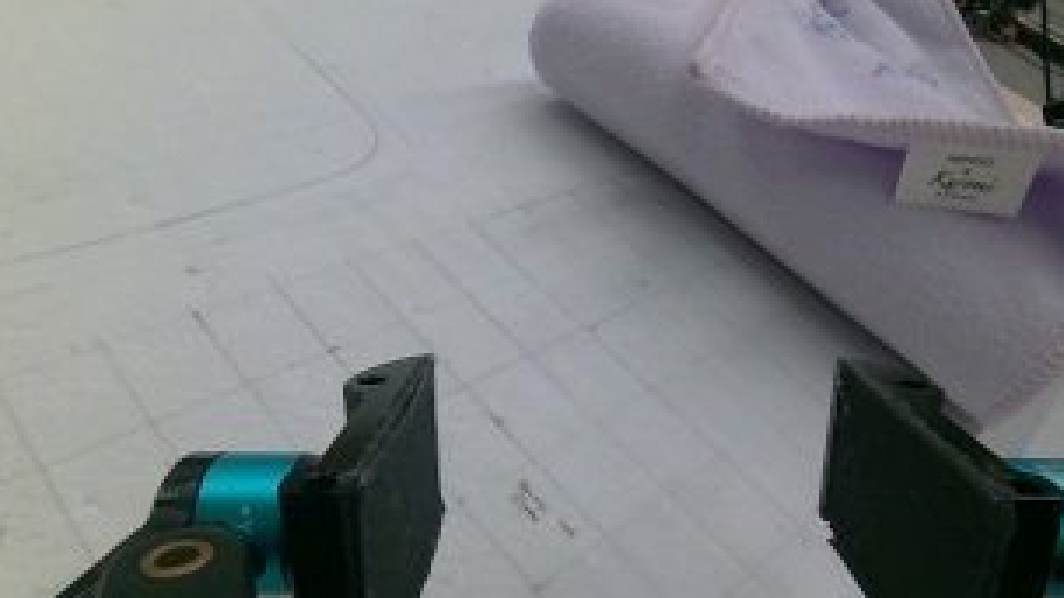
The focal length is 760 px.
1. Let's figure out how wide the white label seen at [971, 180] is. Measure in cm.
1.6
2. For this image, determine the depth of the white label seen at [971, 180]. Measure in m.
0.182
